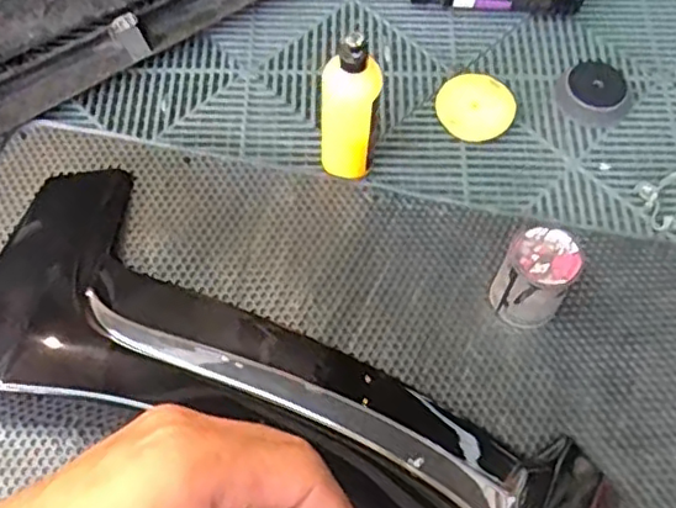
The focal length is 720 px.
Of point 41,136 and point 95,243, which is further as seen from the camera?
point 41,136

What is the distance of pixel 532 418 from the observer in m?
0.748

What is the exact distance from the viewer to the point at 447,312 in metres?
0.796

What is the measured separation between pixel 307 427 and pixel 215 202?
0.313m

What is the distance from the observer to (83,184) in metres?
0.826

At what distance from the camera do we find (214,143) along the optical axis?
2.958ft

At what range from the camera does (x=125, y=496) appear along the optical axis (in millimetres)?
201

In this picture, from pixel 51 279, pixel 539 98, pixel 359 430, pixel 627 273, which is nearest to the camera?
pixel 359 430

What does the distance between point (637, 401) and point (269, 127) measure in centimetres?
54.0

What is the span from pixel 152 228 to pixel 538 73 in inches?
21.59

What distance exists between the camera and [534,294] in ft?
2.356

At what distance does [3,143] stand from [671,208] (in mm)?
820

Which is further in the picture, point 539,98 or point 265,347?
point 539,98

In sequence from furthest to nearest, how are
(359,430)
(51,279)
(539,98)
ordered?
(539,98)
(51,279)
(359,430)

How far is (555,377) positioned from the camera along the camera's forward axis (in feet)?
2.510

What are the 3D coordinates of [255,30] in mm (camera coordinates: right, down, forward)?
(-112, -306, 981)

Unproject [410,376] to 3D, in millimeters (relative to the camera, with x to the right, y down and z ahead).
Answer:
(77, 131, 763)

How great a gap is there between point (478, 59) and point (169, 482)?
2.868 feet

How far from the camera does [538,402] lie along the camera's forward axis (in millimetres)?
756

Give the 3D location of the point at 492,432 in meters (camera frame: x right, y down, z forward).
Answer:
(0.160, 0.184, 0.741)

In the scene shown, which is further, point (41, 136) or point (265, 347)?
point (41, 136)

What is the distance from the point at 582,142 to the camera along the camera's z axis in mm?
913

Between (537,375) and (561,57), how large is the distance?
0.461 metres
